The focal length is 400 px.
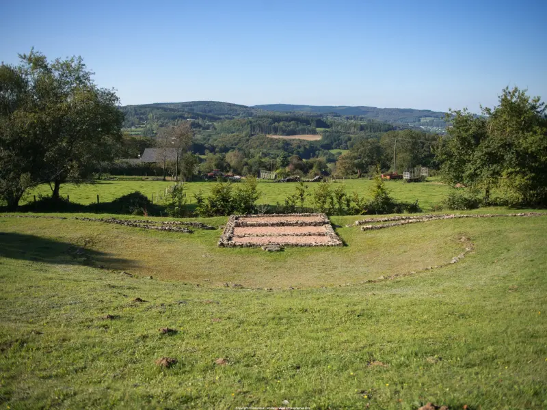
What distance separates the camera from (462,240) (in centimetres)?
1928

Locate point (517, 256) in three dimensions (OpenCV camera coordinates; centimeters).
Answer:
(916, 193, 1513)

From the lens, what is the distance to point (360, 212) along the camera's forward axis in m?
30.5

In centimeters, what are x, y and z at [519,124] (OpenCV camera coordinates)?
(1694, -554, 2783)

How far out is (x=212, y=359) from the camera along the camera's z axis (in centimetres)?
759

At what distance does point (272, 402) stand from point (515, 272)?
10.6 metres

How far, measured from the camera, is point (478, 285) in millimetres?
12234

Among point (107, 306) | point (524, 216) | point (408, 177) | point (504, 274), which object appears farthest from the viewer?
point (408, 177)

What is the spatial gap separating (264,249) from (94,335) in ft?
42.8

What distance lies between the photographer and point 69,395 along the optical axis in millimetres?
6211

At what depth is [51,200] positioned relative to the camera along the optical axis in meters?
32.2

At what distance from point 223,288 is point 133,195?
77.2 feet

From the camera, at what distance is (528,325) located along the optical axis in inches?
332

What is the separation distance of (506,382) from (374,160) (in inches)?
3001

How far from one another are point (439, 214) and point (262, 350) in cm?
2108

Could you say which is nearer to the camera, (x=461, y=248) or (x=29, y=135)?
(x=461, y=248)

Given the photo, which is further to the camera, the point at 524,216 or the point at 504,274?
the point at 524,216

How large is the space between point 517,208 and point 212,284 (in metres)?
20.5

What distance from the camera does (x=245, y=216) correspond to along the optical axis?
28.2 metres

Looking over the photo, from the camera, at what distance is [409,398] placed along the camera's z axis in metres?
5.97

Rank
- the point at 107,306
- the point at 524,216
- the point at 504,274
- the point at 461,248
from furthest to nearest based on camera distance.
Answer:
the point at 524,216
the point at 461,248
the point at 504,274
the point at 107,306

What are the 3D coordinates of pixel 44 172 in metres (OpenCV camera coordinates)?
(-18.15, -2.57, 31.95)

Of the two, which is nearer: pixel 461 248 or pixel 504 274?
pixel 504 274
